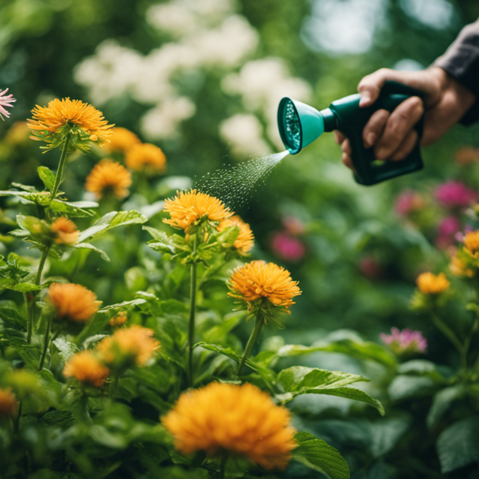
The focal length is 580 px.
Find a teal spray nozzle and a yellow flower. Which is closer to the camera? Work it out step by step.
Teal spray nozzle: at (351, 126), depth ≈ 59.9 cm
Yellow flower: at (232, 423), depth ≈ 36.0 cm
Depths: 36.0 < 59.9
Answer: yellow flower
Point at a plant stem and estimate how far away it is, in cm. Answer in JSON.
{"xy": [191, 315], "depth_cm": 48.3}
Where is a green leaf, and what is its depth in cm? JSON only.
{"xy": [345, 349], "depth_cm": 58.7}
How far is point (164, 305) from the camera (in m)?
0.510
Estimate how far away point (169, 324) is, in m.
0.511
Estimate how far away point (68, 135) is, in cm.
46.1
